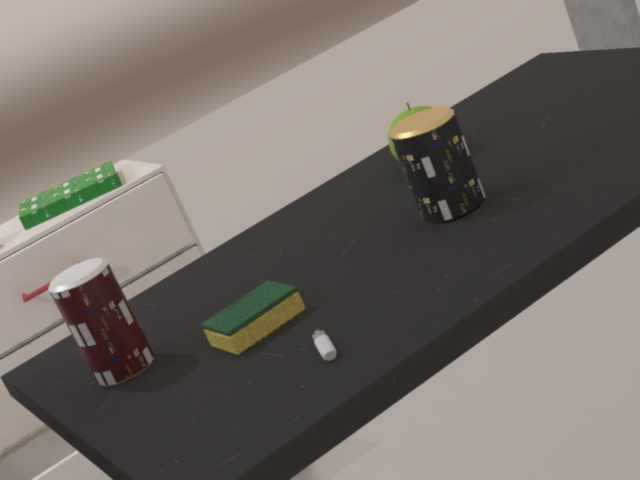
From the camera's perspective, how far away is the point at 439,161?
118.8 cm

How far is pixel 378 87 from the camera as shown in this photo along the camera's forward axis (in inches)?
201.70

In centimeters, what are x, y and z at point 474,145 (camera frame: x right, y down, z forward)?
(19.5, -11.9, 142.3)

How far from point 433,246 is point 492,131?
0.33 metres

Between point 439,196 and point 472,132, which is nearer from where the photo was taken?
point 439,196

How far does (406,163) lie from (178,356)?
12.45 inches

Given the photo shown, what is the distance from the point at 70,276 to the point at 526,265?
45.7 centimetres

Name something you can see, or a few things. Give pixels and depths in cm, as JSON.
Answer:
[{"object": "sponge", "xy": [253, 317], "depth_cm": 111.9}, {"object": "plug", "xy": [324, 345], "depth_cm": 103.0}]

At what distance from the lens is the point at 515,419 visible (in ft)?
7.20

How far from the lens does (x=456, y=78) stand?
4727 millimetres

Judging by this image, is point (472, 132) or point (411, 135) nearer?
point (411, 135)

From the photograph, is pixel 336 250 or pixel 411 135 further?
pixel 336 250

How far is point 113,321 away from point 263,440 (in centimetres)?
27.6

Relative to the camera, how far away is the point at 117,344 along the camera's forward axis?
3.765 ft

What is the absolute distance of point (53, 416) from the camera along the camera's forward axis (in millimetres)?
1159

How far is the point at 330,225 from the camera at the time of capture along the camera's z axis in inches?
53.58

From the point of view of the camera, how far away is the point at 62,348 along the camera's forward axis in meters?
1.34

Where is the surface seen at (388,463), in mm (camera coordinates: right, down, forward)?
(136, 443, 2231)
